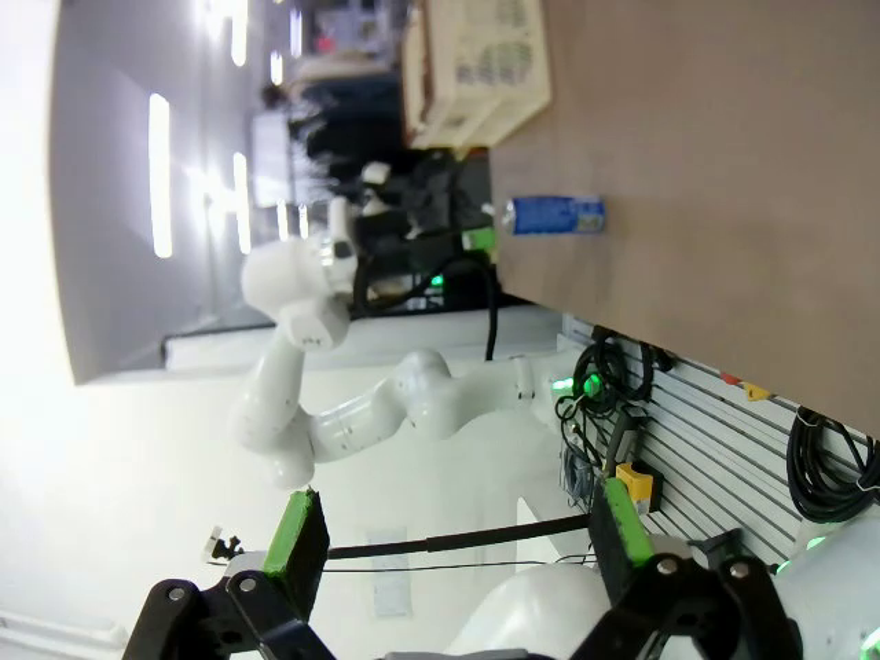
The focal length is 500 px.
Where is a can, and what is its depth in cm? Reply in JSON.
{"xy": [553, 215], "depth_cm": 60.7}
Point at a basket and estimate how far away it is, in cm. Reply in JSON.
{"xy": [481, 62], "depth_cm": 69.4}
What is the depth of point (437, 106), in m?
0.72
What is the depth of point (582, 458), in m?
0.97
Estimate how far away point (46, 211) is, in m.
1.62
